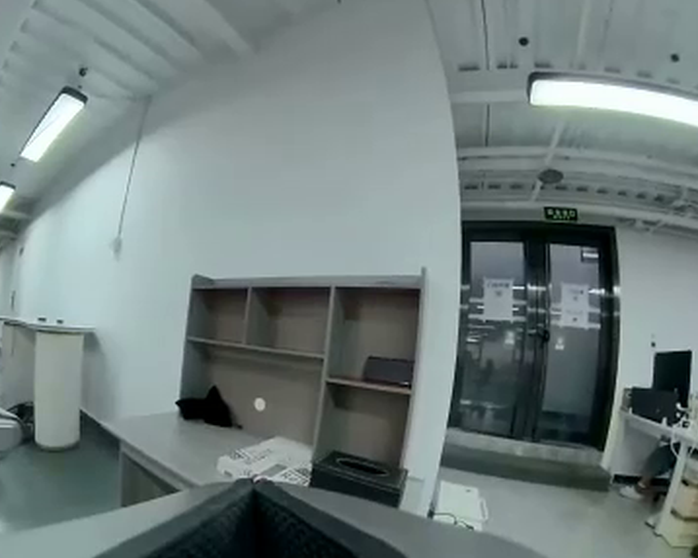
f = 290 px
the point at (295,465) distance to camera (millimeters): 673
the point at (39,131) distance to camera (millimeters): 1448
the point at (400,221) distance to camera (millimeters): 1019
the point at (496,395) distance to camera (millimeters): 3212
